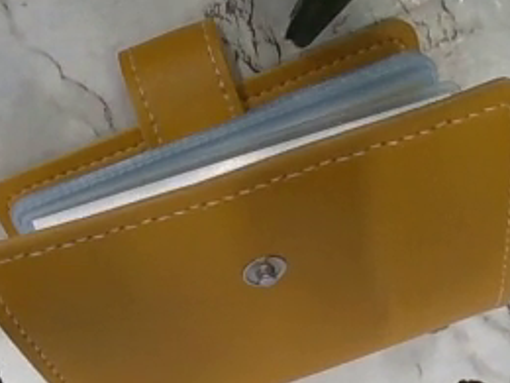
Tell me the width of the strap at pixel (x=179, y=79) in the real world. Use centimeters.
2.1 cm
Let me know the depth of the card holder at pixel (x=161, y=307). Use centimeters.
14.9 cm
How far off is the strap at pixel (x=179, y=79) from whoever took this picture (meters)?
0.159 m
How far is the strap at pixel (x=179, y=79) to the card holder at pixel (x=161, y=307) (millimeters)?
48 mm
